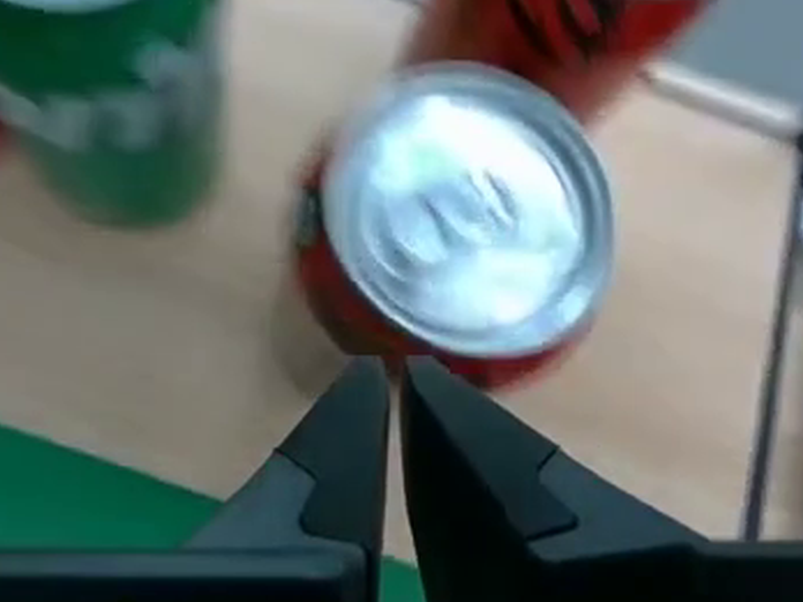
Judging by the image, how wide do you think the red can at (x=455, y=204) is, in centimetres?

6.1 cm

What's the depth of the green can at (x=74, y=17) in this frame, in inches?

5.4 in

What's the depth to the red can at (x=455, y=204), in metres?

0.146 m

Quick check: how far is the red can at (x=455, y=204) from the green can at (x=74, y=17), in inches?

3.1 in

